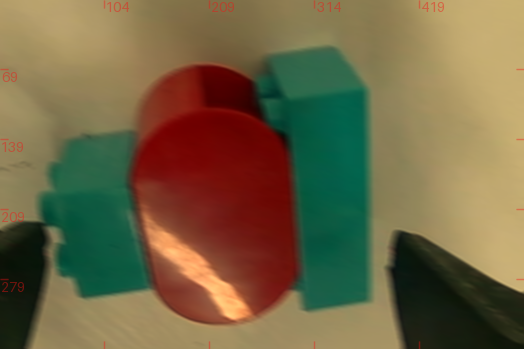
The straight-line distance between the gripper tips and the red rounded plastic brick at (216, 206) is 1 centimetre.
